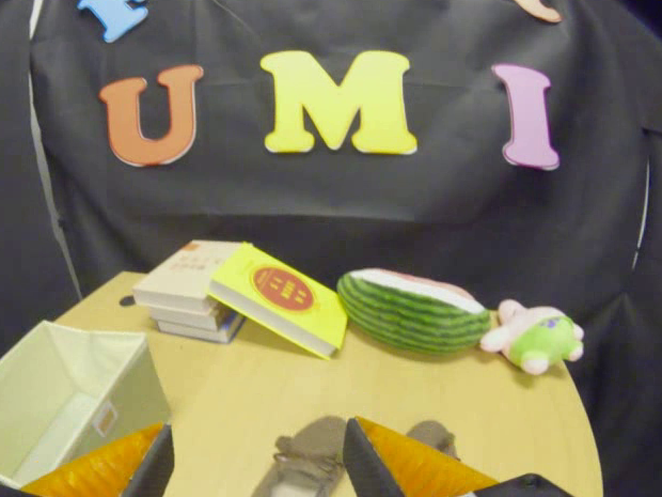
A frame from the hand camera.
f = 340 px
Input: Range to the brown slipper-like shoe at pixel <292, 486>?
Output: 303 millimeters
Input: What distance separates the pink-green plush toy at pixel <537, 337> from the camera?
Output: 500 millimeters
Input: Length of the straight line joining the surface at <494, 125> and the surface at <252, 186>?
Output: 621 millimeters
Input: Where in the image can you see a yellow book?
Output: <281, 299>
